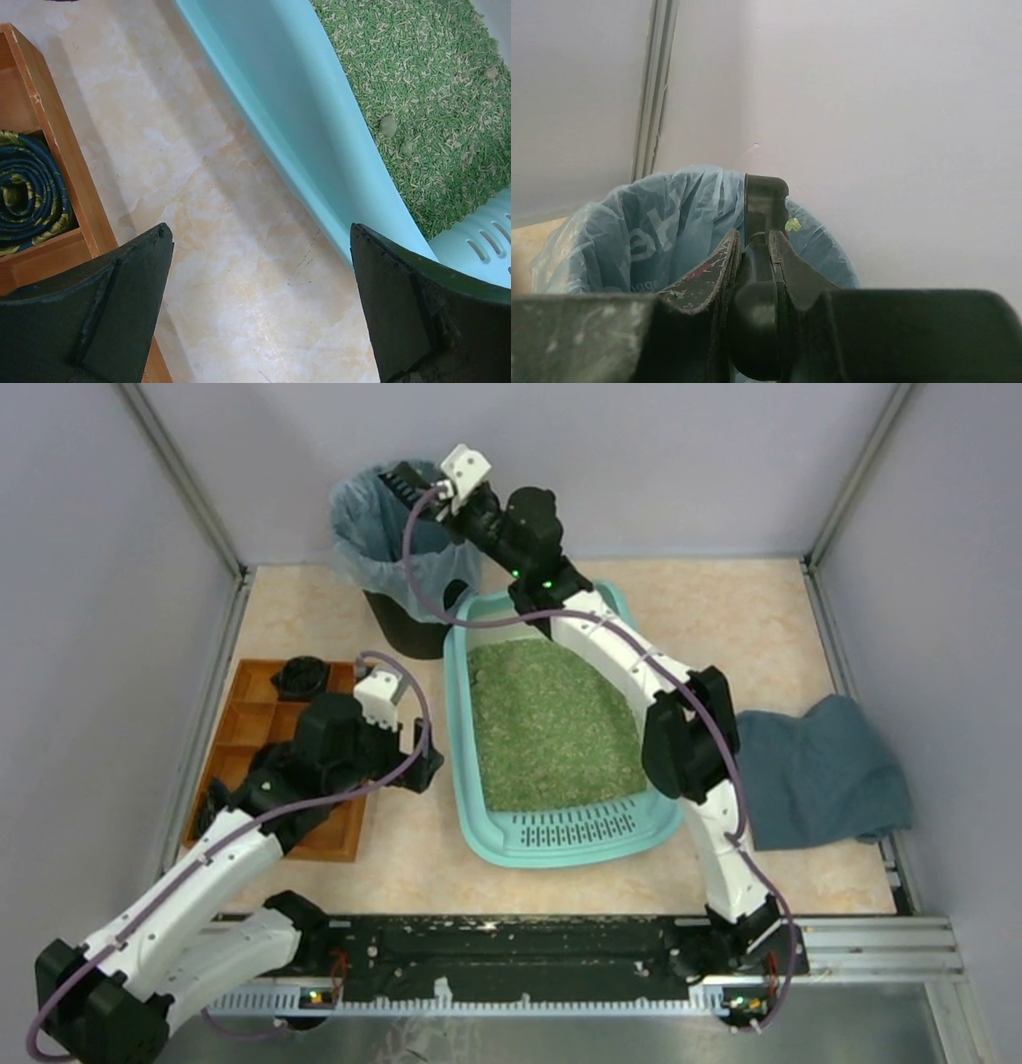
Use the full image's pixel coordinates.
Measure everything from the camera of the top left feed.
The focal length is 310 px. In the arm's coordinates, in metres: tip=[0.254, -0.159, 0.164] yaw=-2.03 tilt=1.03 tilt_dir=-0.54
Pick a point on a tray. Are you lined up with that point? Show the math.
Tray: at (58, 159)
Going straight down, the gripper lands at: (244, 237)
Offset right in the image ≈ -0.145 m
Offset up in the image ≈ 0.058 m
Image right, in the arm's axes = (cos(yaw), sin(yaw)) = (cos(-2.03), sin(-2.03)) = (-0.443, -0.896)
Image up, in the arm's axes = (-sin(yaw), cos(yaw)) = (0.896, -0.443)
Move = offset right × image right + offset up × image up = -0.145 × (-0.443, -0.896) + 0.058 × (0.896, -0.443) = (0.116, 0.104) m
New position = tip + move = (0.254, -0.159) + (0.116, 0.104) = (0.370, -0.055) m
Length of the move = √(0.116² + 0.104²) = 0.156 m
Lined up (within 0.02 m)? 0.156 ≥ 0.02, so no
